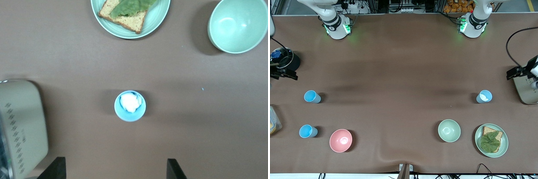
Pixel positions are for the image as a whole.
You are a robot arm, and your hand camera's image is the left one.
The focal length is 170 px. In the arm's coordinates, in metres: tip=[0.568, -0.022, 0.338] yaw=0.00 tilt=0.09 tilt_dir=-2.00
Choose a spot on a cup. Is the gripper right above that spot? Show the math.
Cup: pixel (130, 106)
Going straight down, the gripper lands at: (128, 105)
Error right in the picture ~ 0.007 m
Error up in the picture ~ -0.001 m
Picture right, in the arm's axes = (cos(yaw), sin(yaw)) = (cos(0.00), sin(0.00)) = (1.000, 0.000)
Picture up, in the arm's axes = (-sin(yaw), cos(yaw)) = (0.000, 1.000)
Move = error right * picture right + error up * picture up = 0.007 * (1.000, 0.000) + (-0.001) * (0.000, 1.000) = (0.007, -0.001) m
Goal = tip + move = (0.568, -0.022) + (0.007, -0.001) = (0.575, -0.023) m
Distance to move = sqrt(0.007**2 + (-0.001)**2) = 0.007 m
Lined up (within 0.02 m)? 0.007 < 0.02, so yes
